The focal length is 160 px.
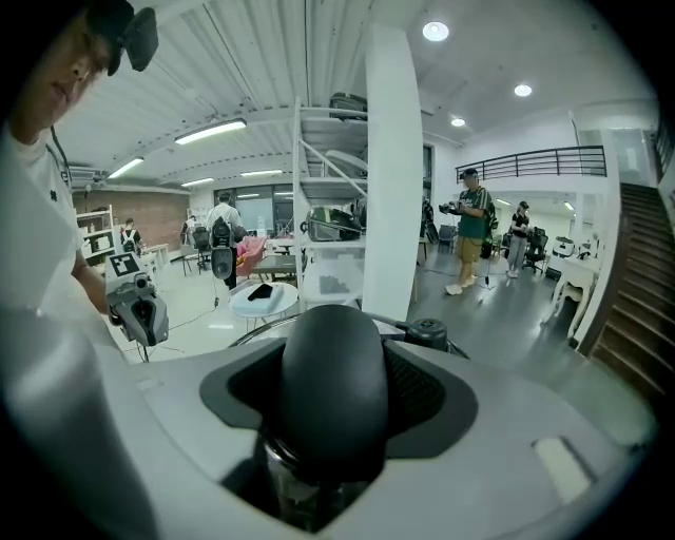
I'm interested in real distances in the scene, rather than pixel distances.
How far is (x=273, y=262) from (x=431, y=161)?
704.5 cm

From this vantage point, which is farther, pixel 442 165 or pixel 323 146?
pixel 442 165

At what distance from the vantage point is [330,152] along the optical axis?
3.185 feet

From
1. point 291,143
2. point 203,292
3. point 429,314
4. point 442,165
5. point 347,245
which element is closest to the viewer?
point 347,245

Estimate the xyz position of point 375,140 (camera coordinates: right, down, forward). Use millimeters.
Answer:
(209, -675, 727)

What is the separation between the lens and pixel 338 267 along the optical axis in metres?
1.201

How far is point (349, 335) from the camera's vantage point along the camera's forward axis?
9.9 centimetres

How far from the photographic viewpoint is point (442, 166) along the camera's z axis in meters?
5.249

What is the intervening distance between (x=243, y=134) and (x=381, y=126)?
3.219 meters

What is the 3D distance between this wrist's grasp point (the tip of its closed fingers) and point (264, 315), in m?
0.901

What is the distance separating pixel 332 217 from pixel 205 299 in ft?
8.773

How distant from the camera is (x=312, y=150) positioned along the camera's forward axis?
84.7 centimetres

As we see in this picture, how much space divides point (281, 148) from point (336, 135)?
316.7 cm

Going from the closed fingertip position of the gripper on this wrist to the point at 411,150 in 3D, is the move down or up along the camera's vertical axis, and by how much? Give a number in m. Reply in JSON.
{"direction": "up", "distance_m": 0.663}

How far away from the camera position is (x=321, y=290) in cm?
124.4

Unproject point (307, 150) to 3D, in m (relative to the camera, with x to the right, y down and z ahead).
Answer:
(-0.283, -1.076, 1.297)

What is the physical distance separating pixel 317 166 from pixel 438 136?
654.4 cm

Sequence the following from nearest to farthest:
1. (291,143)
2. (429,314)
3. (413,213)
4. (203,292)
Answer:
(413,213) → (429,314) → (203,292) → (291,143)

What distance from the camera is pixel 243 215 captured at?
533.5cm

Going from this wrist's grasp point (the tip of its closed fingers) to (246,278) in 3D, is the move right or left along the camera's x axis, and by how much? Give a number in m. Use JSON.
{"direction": "left", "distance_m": 1.727}

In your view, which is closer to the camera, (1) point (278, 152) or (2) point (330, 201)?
(2) point (330, 201)

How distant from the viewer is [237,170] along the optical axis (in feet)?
12.979

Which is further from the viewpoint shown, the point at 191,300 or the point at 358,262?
the point at 191,300

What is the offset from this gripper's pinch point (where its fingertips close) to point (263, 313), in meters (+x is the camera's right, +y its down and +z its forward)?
(-0.431, 0.236, 0.761)

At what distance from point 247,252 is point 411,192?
9.542ft

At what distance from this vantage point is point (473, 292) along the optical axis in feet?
6.337

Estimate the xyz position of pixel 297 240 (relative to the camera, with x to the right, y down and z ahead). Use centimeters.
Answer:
(-25.6, -15.4, 100.8)
